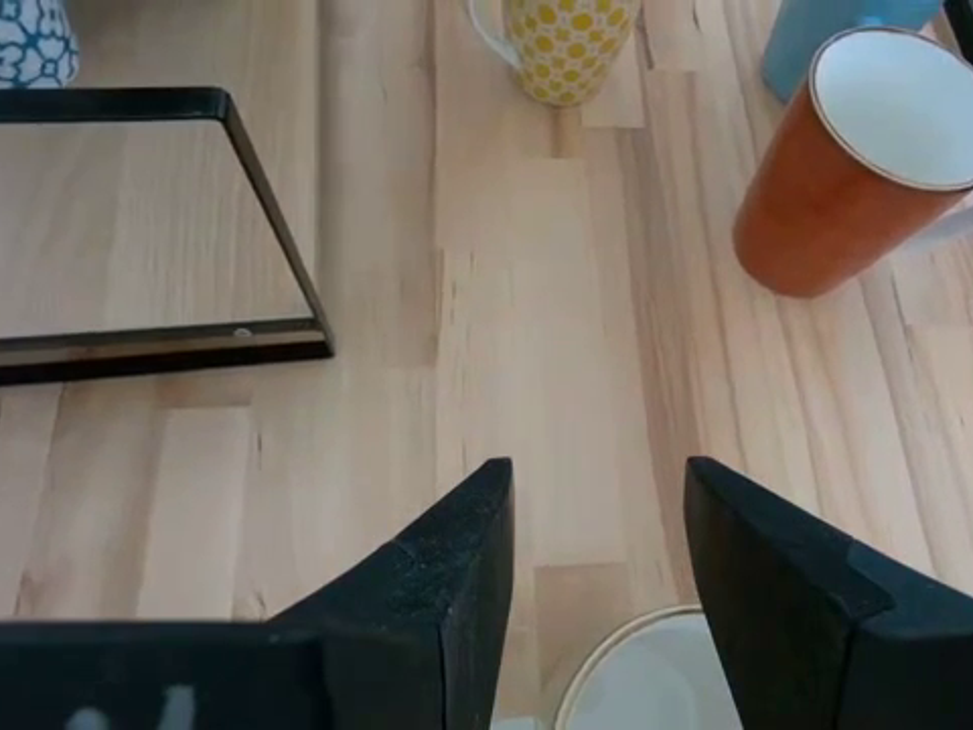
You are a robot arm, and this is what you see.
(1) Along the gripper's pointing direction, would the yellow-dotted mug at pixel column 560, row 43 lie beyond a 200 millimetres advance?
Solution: yes
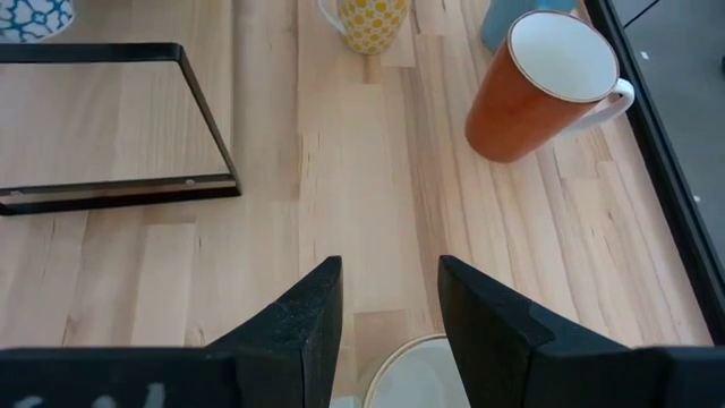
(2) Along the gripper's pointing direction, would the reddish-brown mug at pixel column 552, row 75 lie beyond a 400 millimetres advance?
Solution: no
